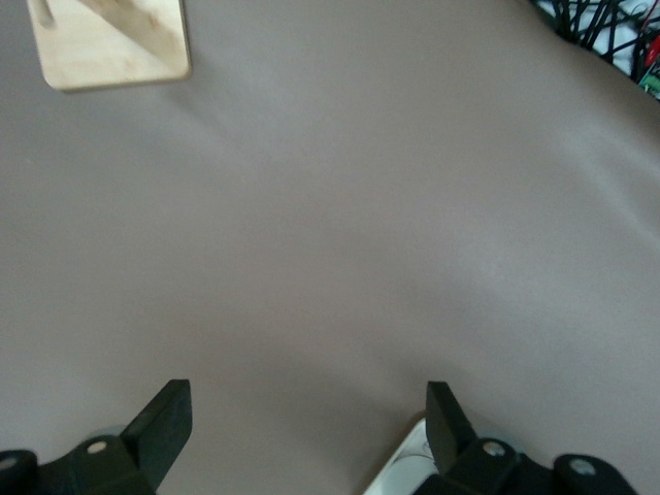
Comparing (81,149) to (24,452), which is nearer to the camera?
(24,452)

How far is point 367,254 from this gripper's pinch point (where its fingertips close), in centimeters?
32.7

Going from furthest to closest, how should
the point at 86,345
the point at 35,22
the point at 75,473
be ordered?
the point at 86,345, the point at 35,22, the point at 75,473

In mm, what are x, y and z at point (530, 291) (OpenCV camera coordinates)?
(243, 49, 489)

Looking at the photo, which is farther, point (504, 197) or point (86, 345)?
point (86, 345)

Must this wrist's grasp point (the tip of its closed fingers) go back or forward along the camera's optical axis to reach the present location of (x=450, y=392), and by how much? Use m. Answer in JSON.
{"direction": "back", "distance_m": 0.026}

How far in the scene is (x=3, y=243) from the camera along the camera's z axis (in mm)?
480

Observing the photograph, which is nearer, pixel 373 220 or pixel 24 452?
pixel 24 452

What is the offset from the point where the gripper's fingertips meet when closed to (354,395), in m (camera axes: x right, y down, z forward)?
(0.037, 0.123, 0.350)

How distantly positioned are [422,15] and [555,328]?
0.403 meters

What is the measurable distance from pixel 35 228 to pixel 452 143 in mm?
505

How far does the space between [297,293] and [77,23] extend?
15.06 inches

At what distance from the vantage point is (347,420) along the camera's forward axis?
20.50 inches

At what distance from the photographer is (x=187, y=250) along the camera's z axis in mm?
482

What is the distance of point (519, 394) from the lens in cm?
51.3

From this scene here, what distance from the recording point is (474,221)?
47.4cm

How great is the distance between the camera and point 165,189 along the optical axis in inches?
18.46

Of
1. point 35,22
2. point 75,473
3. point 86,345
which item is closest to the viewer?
point 75,473

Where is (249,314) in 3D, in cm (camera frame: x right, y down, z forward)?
(-10.4, 7.7, 49.6)

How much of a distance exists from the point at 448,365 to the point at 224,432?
1.001 ft

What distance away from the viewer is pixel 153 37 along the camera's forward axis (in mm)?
431

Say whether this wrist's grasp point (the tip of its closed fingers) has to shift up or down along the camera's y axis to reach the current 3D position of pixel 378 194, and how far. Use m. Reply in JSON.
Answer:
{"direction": "up", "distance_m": 0.130}

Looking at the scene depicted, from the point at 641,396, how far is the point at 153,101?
70.5cm

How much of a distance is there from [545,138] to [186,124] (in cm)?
41.2

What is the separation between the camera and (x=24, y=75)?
44.7 cm

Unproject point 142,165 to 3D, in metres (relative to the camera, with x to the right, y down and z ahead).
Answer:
(-0.222, -0.101, 0.464)

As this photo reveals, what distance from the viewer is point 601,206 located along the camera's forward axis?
470 mm
